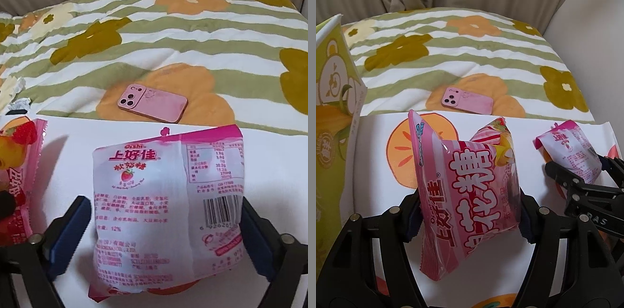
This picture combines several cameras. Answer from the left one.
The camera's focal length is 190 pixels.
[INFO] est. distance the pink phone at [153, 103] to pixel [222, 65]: 6.9 in
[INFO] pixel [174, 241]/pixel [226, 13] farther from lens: pixel [226, 13]
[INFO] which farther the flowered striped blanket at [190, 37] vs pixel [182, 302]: the flowered striped blanket at [190, 37]
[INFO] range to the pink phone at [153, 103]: 14.5 in
